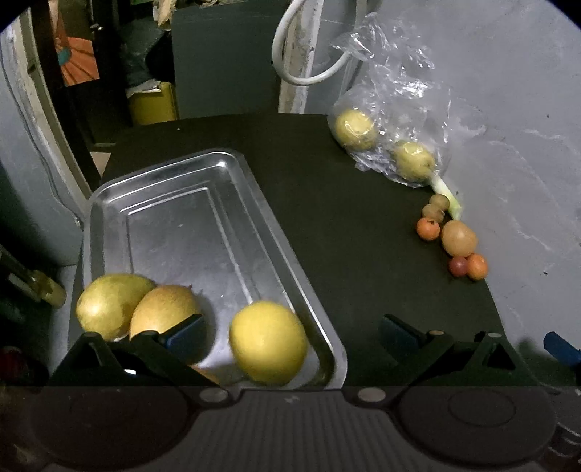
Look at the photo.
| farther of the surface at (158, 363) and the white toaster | Not in view. |
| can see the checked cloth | No. |
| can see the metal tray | Yes. |
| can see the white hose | Yes. |
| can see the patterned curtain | No. |
